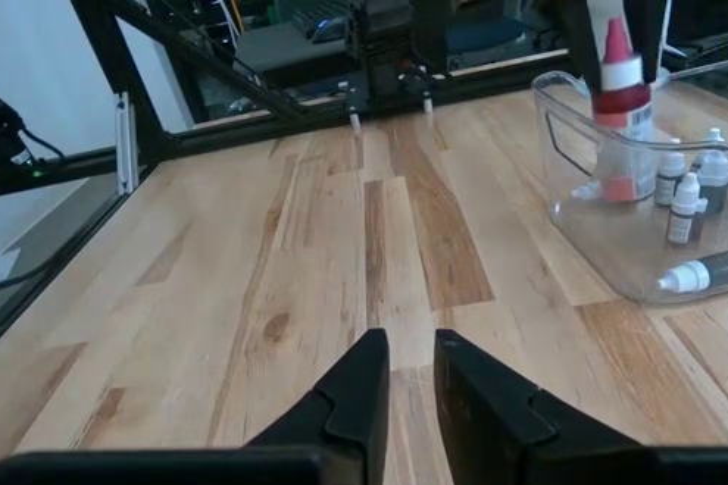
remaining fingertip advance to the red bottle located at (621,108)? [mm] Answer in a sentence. The fingertips would draw even with the red bottle located at (621,108) after a forward move of 223 mm.
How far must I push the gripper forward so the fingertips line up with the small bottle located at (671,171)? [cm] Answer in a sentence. The gripper's remaining advance to be level with the small bottle located at (671,171) is 21 cm.
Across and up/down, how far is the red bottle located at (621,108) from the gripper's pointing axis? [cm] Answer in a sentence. Aligning the claw with the red bottle located at (621,108) in the end effector's frame takes 15 cm right and 4 cm up.
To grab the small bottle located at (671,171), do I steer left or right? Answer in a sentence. The small bottle located at (671,171) is positioned to the gripper's right.
